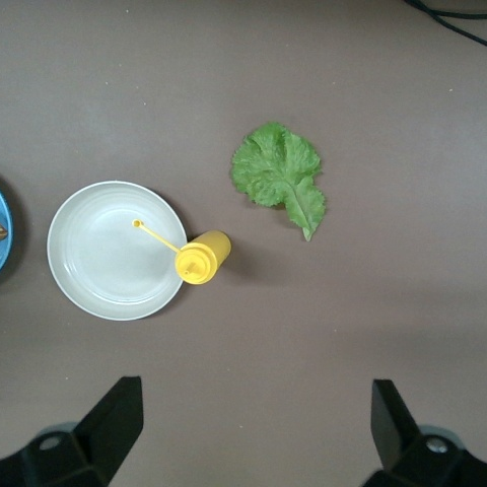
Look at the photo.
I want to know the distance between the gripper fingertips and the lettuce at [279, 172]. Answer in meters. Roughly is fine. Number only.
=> 0.42
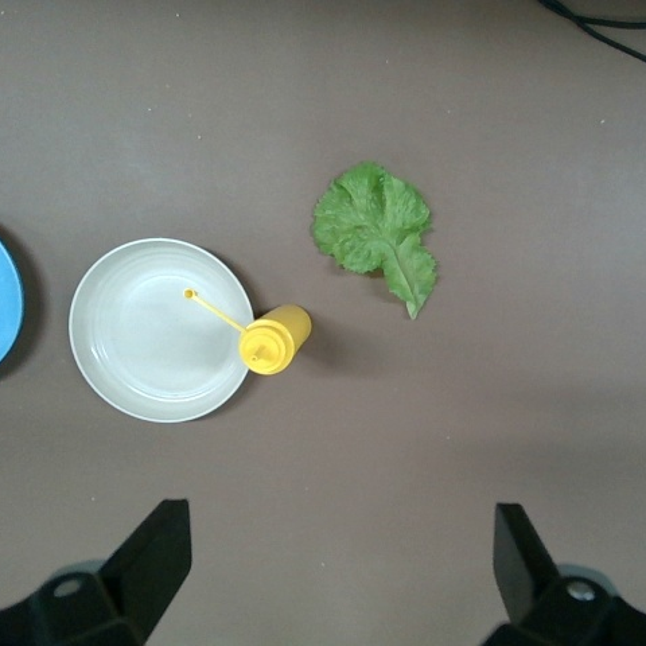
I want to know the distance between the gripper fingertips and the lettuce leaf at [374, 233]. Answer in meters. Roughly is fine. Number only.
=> 0.42
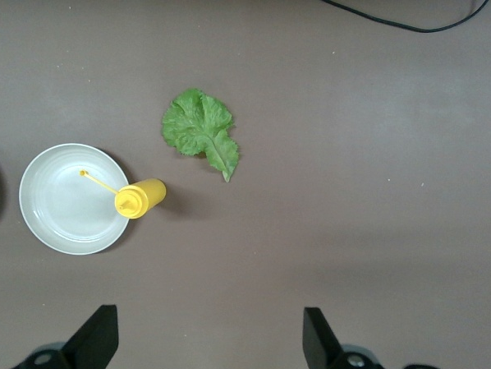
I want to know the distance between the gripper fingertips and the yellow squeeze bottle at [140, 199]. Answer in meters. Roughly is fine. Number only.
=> 0.30
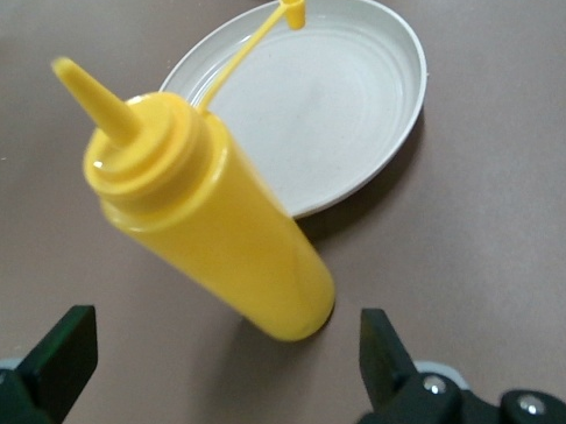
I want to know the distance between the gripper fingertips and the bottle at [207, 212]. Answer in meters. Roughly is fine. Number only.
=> 0.05
